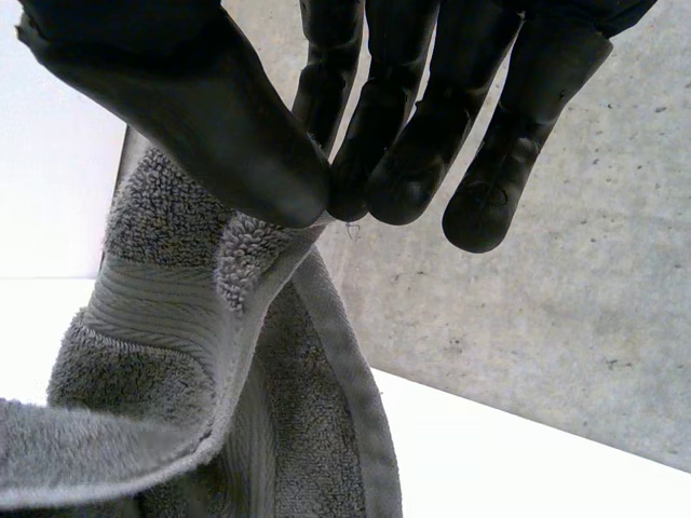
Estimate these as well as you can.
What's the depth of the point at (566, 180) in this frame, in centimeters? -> 59.2
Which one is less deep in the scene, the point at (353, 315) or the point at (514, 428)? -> point at (514, 428)
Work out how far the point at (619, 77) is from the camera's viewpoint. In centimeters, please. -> 57.2
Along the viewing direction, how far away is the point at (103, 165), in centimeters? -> 89.7
